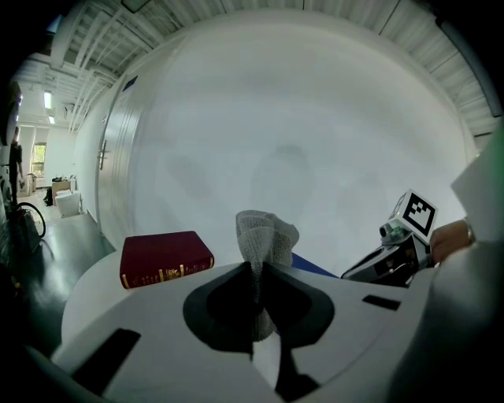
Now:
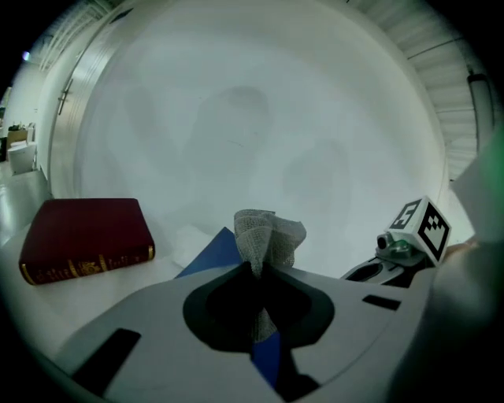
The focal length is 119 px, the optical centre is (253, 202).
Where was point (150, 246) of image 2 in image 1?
[211, 258]
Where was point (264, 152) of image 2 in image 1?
[277, 182]
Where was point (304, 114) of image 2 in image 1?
[300, 144]
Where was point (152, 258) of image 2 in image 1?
[212, 266]
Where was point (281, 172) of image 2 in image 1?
[294, 194]
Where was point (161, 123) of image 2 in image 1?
[200, 176]
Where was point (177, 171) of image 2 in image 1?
[218, 208]
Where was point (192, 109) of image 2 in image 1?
[219, 162]
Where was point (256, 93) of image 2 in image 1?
[260, 140]
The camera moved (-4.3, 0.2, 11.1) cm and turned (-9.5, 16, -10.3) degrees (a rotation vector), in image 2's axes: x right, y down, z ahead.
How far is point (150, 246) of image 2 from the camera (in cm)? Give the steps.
Same point in image 1: (211, 258)
Lens distortion: too large to triangulate
Estimated depth ≈ 15.0 cm
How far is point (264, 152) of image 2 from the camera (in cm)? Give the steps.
Same point in image 1: (277, 182)
Lens distortion: small
Without the rotation = (277, 182) rotated by (9.5, -16, 10.3) degrees = (249, 163)
Parallax in x = 249 - 264 = -15 px
Pixels from centre = 249 - 253 = -4 px
Depth = (focal length * move right - pixels from centre * move ahead) / parallax = (119 * (-4.3) - (-4) * 11.1) / (-15) = (-511.7 - (-44.4)) / (-15) = -467.3 / (-15) = 31.2 cm
